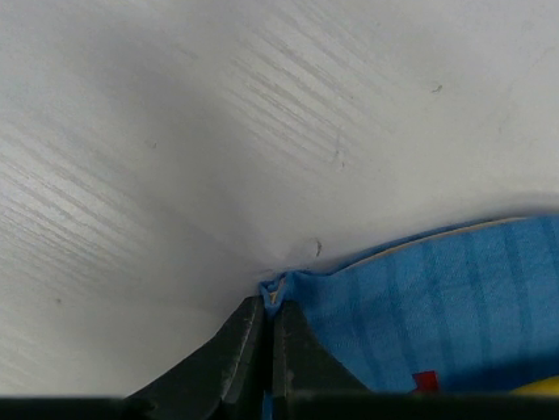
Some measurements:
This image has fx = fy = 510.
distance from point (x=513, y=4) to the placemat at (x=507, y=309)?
Roughly 85 mm.
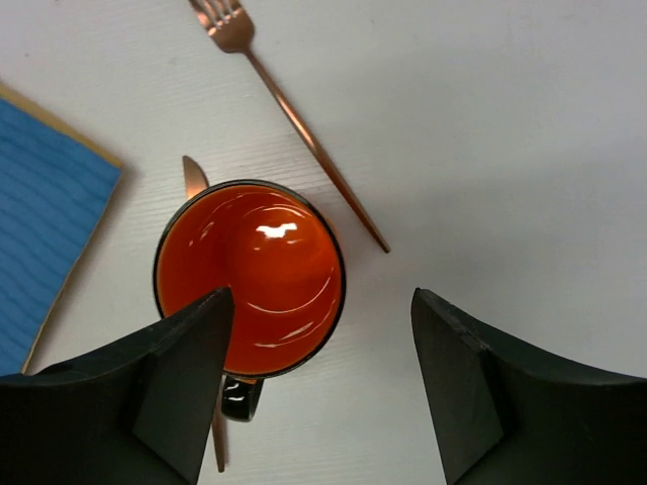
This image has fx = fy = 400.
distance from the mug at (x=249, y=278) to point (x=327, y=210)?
Roughly 67 mm.
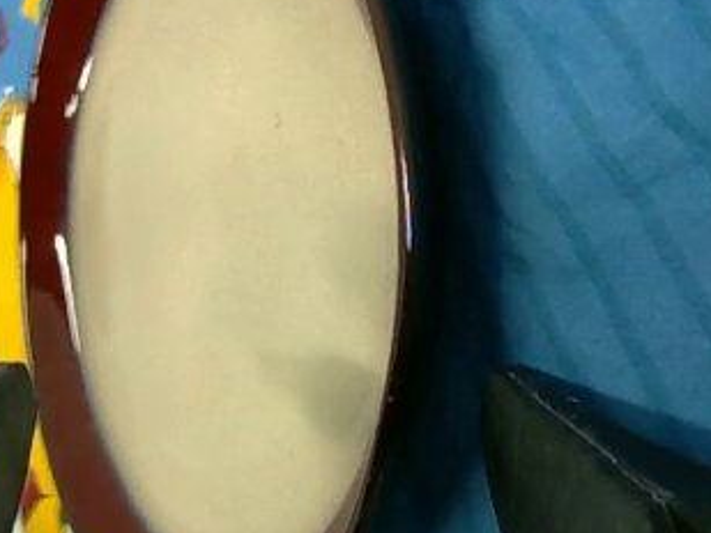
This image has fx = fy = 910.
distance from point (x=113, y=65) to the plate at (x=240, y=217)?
Roughly 87 mm.
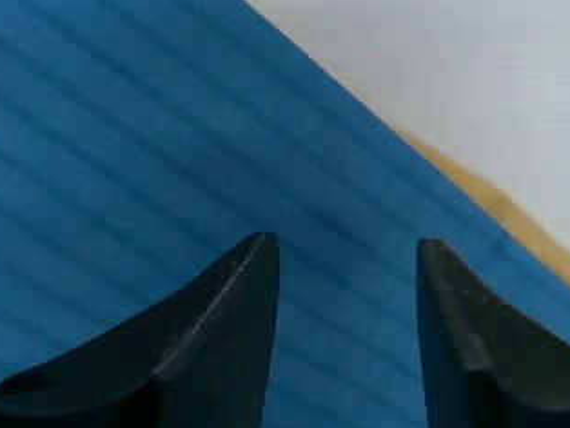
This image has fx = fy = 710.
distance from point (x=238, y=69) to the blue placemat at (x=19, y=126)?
Roughly 55 mm.
